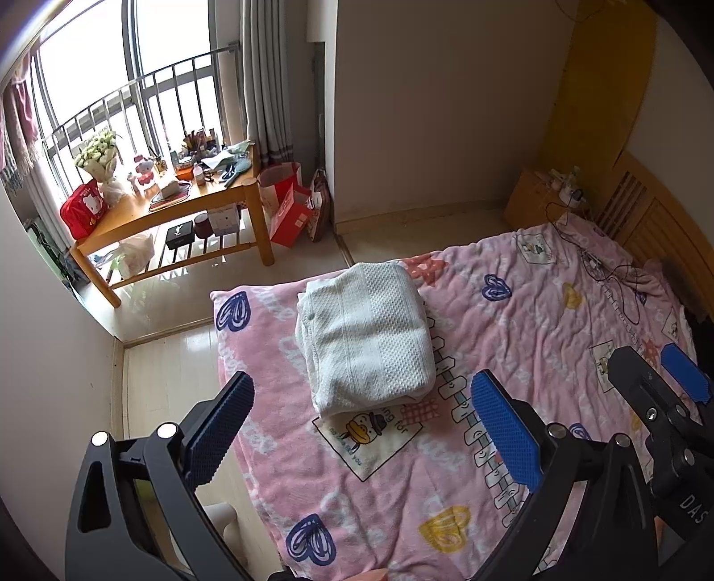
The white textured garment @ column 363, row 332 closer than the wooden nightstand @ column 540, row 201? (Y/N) Y
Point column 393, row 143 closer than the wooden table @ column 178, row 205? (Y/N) N
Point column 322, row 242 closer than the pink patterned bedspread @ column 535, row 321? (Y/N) N
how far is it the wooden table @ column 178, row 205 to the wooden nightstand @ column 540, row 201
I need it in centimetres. 192.8 cm
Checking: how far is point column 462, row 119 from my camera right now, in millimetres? 1221 mm
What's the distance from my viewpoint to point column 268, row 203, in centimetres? 148.6 cm
